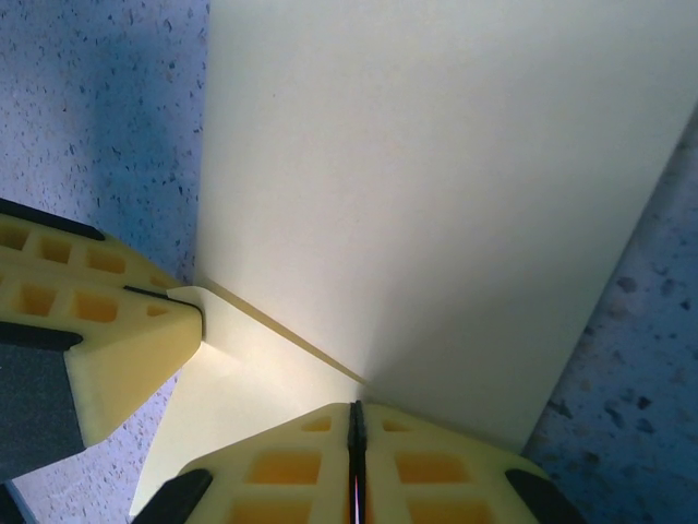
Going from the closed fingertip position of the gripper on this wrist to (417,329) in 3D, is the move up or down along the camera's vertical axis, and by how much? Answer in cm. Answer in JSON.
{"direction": "up", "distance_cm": 2.2}

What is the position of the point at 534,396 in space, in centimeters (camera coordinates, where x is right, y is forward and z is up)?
(3.1, 7.1, -2.2)

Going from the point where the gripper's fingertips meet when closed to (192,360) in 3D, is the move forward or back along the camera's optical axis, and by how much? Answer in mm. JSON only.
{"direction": "forward", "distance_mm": 43}

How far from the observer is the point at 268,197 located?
4.11 inches

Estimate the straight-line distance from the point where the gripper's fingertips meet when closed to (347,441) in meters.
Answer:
0.021

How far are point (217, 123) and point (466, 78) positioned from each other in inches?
2.72

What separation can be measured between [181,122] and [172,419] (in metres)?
0.101

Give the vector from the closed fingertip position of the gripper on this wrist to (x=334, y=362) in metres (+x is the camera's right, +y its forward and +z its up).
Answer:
(-0.005, 0.005, 0.012)

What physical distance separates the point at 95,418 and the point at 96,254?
4.5 cm

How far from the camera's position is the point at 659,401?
0.198 ft

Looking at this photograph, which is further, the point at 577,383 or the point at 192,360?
the point at 192,360

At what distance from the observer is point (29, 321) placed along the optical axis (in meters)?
0.089

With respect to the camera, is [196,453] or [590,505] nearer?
[590,505]

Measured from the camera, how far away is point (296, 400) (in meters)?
0.108

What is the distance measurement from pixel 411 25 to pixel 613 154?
4.1 cm

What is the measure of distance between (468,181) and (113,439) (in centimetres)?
19.5

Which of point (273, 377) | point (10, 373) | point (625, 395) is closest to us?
point (625, 395)

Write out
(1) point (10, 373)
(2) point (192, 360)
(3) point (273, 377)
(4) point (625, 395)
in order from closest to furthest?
(4) point (625, 395) → (1) point (10, 373) → (3) point (273, 377) → (2) point (192, 360)

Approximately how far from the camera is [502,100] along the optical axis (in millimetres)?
68

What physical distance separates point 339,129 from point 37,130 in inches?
7.12

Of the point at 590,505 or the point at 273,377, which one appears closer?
the point at 590,505

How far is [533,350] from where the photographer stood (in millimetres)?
70

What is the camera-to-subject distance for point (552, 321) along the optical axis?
0.068m

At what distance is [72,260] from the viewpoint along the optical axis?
0.364 ft

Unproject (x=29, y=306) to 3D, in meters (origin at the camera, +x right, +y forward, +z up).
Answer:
(-0.075, 0.099, -0.009)

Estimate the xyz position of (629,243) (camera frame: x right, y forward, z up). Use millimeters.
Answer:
(39, 60, 3)

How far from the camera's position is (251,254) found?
111 millimetres
